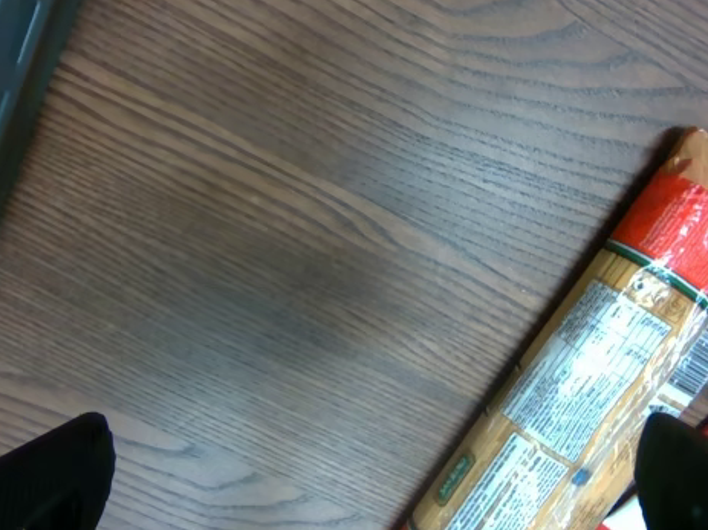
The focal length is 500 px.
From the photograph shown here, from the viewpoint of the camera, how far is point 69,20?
22.4cm

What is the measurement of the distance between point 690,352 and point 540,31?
170 mm

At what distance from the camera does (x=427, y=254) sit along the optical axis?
0.830 feet

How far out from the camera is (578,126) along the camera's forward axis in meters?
0.241

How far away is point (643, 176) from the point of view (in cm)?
24.6

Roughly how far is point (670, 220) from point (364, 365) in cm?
16.3

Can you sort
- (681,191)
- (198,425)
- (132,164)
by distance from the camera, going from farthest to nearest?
(198,425) → (132,164) → (681,191)

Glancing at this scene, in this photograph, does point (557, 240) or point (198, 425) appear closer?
point (557, 240)

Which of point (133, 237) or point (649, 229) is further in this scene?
point (133, 237)

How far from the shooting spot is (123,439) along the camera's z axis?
27.4 cm

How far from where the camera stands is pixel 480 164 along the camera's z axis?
0.801ft

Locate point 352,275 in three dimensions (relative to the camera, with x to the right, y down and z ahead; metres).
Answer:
(-0.001, 0.006, 0.255)

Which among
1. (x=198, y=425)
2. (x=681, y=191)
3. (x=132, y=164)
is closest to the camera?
(x=681, y=191)

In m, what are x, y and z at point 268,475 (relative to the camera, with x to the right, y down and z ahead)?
(-0.048, 0.118, 0.278)

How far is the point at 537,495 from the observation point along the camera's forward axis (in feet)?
0.792

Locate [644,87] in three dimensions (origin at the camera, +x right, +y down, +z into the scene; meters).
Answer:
(0.142, -0.087, 0.238)

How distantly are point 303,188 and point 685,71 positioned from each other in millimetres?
196

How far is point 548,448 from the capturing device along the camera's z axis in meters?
0.238

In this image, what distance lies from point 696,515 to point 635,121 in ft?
0.723

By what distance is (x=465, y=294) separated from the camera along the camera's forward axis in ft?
0.844

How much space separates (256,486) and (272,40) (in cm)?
23.5

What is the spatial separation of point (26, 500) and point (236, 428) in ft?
0.675

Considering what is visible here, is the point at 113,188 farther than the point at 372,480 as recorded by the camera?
No
